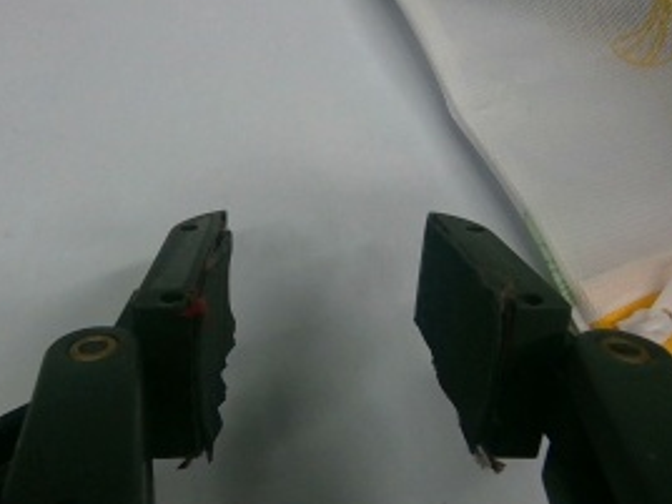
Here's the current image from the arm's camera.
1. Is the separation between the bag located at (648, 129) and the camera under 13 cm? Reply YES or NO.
NO
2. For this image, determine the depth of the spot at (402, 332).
Approx. 13.4 cm
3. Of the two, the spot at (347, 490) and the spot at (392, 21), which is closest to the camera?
The spot at (347, 490)
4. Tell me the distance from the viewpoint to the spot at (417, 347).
Approx. 13.3 cm
